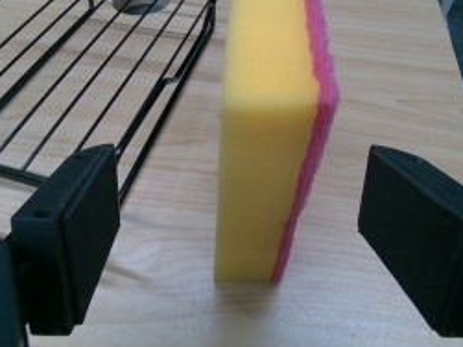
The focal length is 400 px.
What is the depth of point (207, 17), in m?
0.29
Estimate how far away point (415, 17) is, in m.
0.33
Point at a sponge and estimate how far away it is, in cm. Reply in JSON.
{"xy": [273, 122], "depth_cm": 10.4}
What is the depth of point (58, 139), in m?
0.24
